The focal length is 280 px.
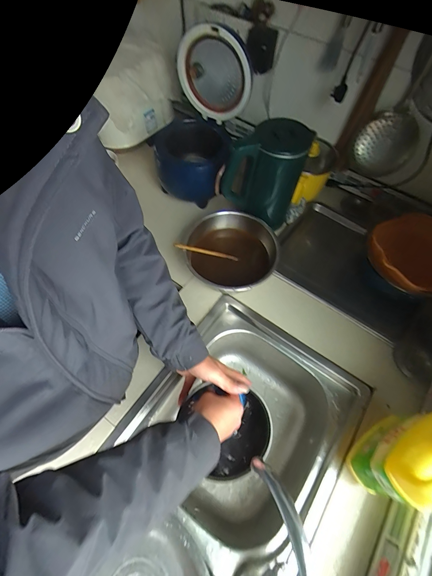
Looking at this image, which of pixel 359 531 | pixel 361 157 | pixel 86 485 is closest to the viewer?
pixel 86 485

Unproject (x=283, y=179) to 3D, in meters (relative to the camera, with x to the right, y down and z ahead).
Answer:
(0.161, -0.257, 0.651)

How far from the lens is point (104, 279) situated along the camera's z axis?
0.952 ft

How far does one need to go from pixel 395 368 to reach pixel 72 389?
63.3cm

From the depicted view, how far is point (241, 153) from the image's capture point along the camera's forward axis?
606 mm

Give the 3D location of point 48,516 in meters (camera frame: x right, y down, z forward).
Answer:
(-0.132, 0.180, 0.217)

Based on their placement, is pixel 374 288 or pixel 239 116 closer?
pixel 374 288

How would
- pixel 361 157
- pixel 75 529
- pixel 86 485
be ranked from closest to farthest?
1. pixel 75 529
2. pixel 86 485
3. pixel 361 157

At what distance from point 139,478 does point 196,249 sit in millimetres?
465

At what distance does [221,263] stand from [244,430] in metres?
0.38

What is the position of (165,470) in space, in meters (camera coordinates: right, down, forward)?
(-0.056, 0.202, 0.305)

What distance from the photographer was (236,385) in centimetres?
45.9

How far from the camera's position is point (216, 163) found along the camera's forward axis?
726 millimetres

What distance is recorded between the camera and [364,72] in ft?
1.99

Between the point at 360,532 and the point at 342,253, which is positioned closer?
the point at 360,532

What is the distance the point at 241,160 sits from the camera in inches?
24.53

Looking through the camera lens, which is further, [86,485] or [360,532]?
[360,532]

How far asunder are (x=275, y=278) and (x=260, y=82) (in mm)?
568

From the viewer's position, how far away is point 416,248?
72.3 cm

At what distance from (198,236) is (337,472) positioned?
0.58m

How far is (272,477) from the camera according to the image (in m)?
0.33

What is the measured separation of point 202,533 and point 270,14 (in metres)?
1.14

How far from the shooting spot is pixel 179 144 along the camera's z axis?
0.73 meters
